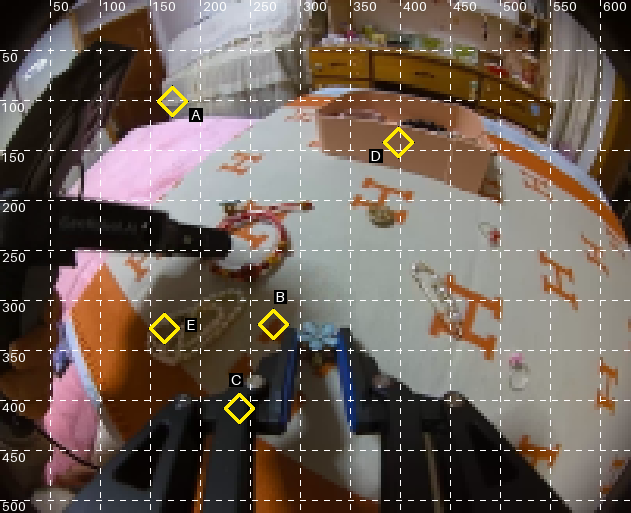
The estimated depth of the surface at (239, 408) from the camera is 64 mm.
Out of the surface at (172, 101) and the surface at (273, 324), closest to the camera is the surface at (273, 324).
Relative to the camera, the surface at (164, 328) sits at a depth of 143 mm.
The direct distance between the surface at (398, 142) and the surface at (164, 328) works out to 246 mm.
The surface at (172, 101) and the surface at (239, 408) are 2392 mm apart.
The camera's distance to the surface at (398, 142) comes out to 188 mm.
